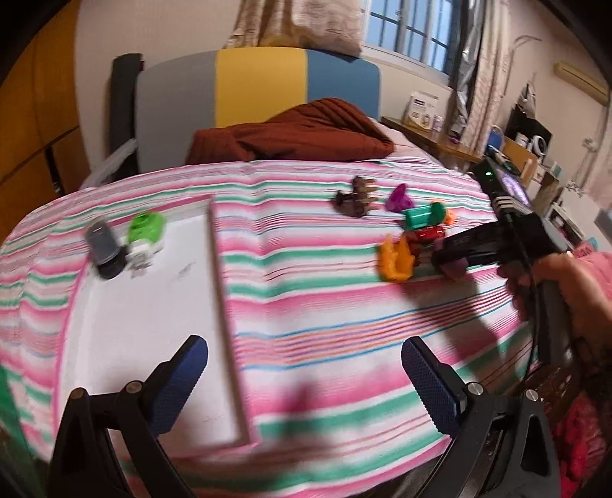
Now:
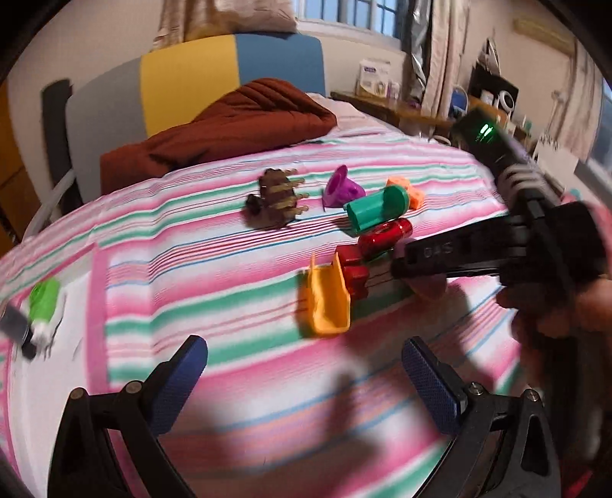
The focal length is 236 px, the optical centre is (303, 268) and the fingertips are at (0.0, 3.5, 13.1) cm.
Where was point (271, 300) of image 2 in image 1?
[358, 257]
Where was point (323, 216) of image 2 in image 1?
[387, 216]
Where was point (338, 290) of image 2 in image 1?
[404, 255]
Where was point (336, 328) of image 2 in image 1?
[402, 276]
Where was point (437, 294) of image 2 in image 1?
[459, 275]
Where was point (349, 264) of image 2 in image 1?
[412, 242]
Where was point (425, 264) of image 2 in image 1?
[454, 248]
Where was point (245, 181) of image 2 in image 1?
[330, 181]
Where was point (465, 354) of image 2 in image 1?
[476, 316]
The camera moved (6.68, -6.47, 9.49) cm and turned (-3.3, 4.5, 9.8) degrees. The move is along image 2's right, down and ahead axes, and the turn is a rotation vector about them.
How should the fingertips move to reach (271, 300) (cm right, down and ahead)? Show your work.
Same point in image 1: (358, 257)
Lens distortion: small
Without the rotation = (358, 257) rotated by (3.3, -4.5, -9.8) degrees = (335, 236)
Disparity in x = 335 − 271 = 64 px
Pixels from centre = 335 − 303 = 32 px
Depth = (focal length × move right − pixels from centre × move ahead) / disparity = (236 × 6.68 − 32 × 9.49) / 64 = (1576.48 − 303.68) / 64 = 1272.8 / 64 = 19.9 cm
Right of the camera = (x − centre x) × depth / focal length = (271 − 303) × 19.9 / 236 = -2.7 cm
Down from the camera = (y − centre y) × depth / focal length = (300 − 268) × 19.9 / 236 = 2.7 cm
From the fingertips = (right, down, depth) − fingertips = (-2.7, 2.7, 19.9) − (0.0, 3.5, 13.1) = (-2.7, -0.8, 6.8) cm
Is that point where the fingertips would close? no
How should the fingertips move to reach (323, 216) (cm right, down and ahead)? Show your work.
Same point in image 1: (387, 216)
Lens distortion: too large to triangulate
Depth by eye ≈ 27.6 cm
Right of the camera = (x − centre x) × depth / focal length = (323 − 303) × 27.6 / 236 = 2.3 cm
Down from the camera = (y − centre y) × depth / focal length = (216 − 268) × 27.6 / 236 = -6.1 cm
From the fingertips = (right, down, depth) − fingertips = (2.3, -6.1, 27.6) − (0.0, 3.5, 13.1) = (2.3, -9.6, 14.5) cm
Is that point where the fingertips would close? no
